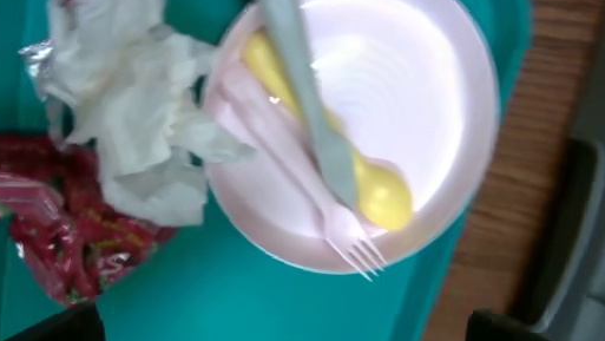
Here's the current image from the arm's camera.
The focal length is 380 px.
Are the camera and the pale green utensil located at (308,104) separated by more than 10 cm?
yes

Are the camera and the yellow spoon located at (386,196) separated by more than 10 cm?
yes

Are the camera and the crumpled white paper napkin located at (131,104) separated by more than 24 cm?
no

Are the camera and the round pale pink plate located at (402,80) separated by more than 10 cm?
yes

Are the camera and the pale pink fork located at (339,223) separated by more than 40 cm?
no

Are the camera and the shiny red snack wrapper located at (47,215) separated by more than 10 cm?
yes

